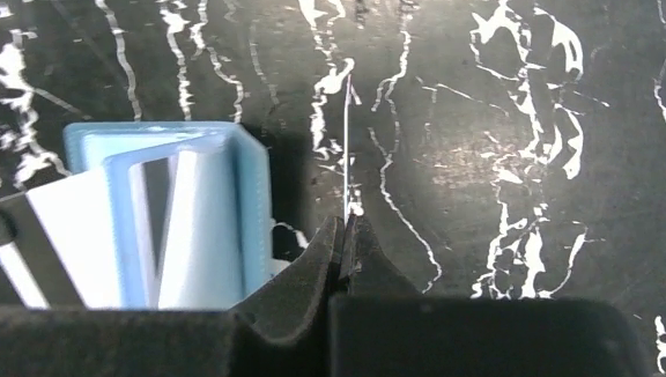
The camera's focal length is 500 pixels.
How far from the camera would you say point x=530, y=145 is (millimetres)?
Answer: 247 mm.
Next, the distance between point x=276, y=179 and point x=530, y=145. Use millimetres.
Answer: 131 mm.
Say the depth of point x=276, y=179. Use millimetres.
Answer: 263 mm.
Does point x=471, y=194 appear deeper in the image than point x=192, y=146? Return a boolean.
Answer: True
What's the camera's distance to point x=585, y=317 (millimetres)?
Answer: 32 mm.
please estimate depth for point x=35, y=146
Use millimetres.
Answer: 268 mm.
